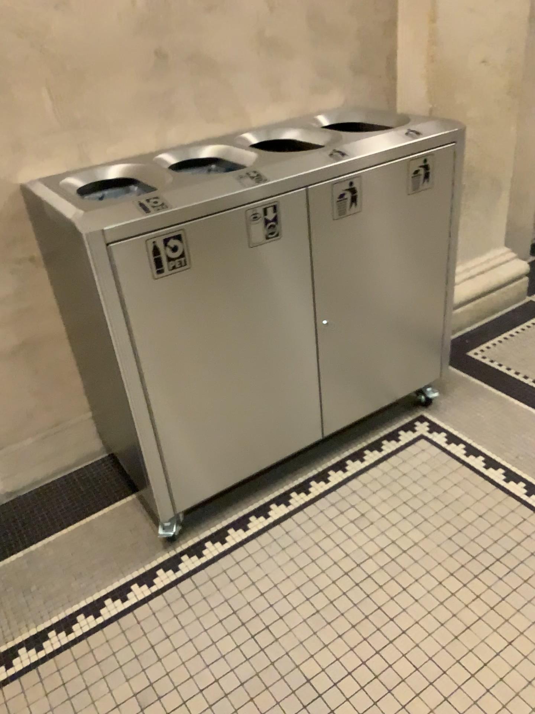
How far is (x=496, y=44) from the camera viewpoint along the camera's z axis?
2.32 m

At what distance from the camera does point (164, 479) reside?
66.0 inches

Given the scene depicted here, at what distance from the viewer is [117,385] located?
212cm

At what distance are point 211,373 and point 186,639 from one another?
691mm

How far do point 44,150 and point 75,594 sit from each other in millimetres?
1268

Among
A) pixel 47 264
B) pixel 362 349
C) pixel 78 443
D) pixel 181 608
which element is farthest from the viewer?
pixel 78 443

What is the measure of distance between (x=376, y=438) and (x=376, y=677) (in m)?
0.88

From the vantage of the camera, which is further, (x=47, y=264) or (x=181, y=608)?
(x=47, y=264)

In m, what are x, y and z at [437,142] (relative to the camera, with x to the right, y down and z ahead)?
(0.53, -0.67, 1.88)

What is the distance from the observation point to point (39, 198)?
58.8 inches

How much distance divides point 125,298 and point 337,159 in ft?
2.53

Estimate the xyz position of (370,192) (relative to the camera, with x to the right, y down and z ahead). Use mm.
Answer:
(292, -465, 1710)

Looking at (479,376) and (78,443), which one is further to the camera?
(479,376)

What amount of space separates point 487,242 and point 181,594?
2014 mm

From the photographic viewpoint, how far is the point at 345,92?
221cm

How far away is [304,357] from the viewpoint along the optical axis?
1798mm

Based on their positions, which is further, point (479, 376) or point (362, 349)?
point (479, 376)

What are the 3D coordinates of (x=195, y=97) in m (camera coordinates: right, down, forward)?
(-0.23, -0.82, 1.90)

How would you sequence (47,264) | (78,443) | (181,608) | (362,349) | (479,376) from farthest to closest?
(479,376)
(78,443)
(362,349)
(47,264)
(181,608)

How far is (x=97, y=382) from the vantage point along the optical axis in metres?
2.10

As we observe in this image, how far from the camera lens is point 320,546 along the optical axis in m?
1.77

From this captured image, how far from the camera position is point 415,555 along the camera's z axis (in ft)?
5.59

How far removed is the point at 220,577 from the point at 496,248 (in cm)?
193
